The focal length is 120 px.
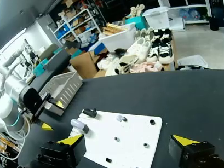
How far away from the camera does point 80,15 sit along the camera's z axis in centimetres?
330.3

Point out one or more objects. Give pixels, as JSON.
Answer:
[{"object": "box", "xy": [62, 85]}]

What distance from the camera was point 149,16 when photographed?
111.5cm

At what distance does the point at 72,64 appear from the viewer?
5.883 ft

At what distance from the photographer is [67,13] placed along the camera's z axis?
3.237 meters

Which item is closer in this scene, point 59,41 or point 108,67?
point 108,67

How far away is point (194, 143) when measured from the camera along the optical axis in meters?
0.062

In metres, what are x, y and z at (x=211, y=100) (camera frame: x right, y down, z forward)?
(0.253, 0.038, 0.214)

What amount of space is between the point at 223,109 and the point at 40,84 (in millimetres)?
1678

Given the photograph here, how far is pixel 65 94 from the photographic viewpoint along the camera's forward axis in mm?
533

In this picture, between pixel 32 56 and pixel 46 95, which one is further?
pixel 32 56

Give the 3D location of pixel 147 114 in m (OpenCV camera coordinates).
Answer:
(0.096, 0.083, 0.294)

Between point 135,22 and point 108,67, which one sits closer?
point 108,67

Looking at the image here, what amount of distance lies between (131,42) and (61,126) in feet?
3.508

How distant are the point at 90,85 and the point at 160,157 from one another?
45.3 cm

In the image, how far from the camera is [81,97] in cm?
52.8

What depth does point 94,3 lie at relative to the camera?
284.2cm

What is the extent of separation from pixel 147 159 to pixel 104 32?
1.433 m
